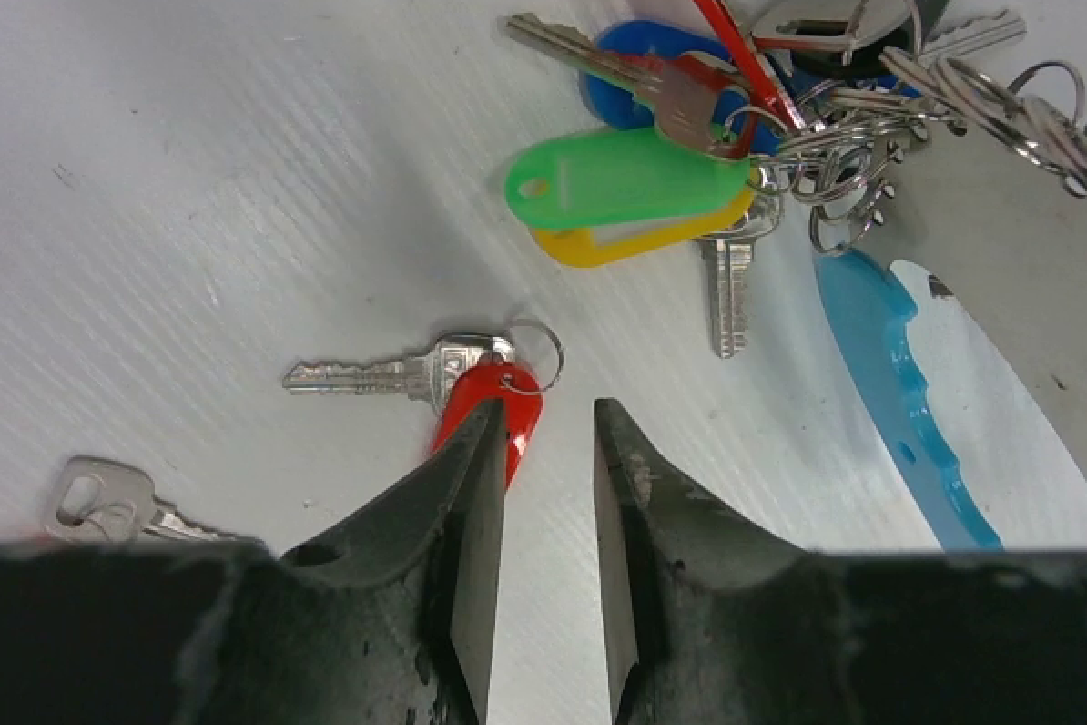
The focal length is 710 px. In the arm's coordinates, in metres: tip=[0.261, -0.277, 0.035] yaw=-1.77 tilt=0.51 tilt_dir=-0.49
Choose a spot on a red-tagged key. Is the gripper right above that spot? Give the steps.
Red-tagged key: pixel (487, 381)
Spot straight below the gripper: (531, 364)
Error right in the picture: about -0.011 m
Error up in the picture: about -0.002 m
Picture right, in the arm's axes = (cos(yaw), sin(yaw)) = (cos(-1.77), sin(-1.77)) = (-0.198, -0.980)
Picture up, in the arm's axes = (-sin(yaw), cos(yaw)) = (0.980, -0.198)
Move = error right * picture right + error up * picture up = -0.011 * (-0.198, -0.980) + (-0.002) * (0.980, -0.198) = (0.000, 0.011) m
Goal = tip + move = (0.261, -0.277) + (0.000, 0.011) = (0.261, -0.266) m
Distance to move = sqrt(0.000^2 + 0.011^2) = 0.011 m
Lined up (within 0.02 m)? 0.011 < 0.02, so yes
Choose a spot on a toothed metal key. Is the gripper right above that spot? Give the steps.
Toothed metal key: pixel (426, 376)
Spot straight below the gripper: (531, 364)
Error right in the picture: about -0.025 m
Error up in the picture: about -0.001 m
Picture right, in the arm's axes = (cos(yaw), sin(yaw)) = (cos(-1.77), sin(-1.77)) = (-0.198, -0.980)
Picture up, in the arm's axes = (-sin(yaw), cos(yaw)) = (0.980, -0.198)
Move = error right * picture right + error up * picture up = -0.025 * (-0.198, -0.980) + (-0.001) * (0.980, -0.198) = (0.004, 0.025) m
Goal = tip + move = (0.261, -0.277) + (0.004, 0.025) = (0.265, -0.252) m
Distance to move = sqrt(0.004^2 + 0.025^2) = 0.025 m
Lined up (within 0.02 m)? 0.025 >= 0.02, so no
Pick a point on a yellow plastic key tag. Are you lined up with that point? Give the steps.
Yellow plastic key tag: pixel (576, 248)
Spot straight below the gripper: (531, 364)
Error right in the picture: about 0.009 m
Error up in the picture: about 0.029 m
Picture right, in the arm's axes = (cos(yaw), sin(yaw)) = (cos(-1.77), sin(-1.77)) = (-0.198, -0.980)
Picture up, in the arm's axes = (-sin(yaw), cos(yaw)) = (0.980, -0.198)
Move = error right * picture right + error up * picture up = 0.009 * (-0.198, -0.980) + 0.029 * (0.980, -0.198) = (0.027, -0.015) m
Goal = tip + move = (0.261, -0.277) + (0.027, -0.015) = (0.288, -0.292) m
Distance to move = sqrt(0.027^2 + (-0.015)^2) = 0.031 m
Lined up (within 0.02 m)? 0.031 >= 0.02, so no
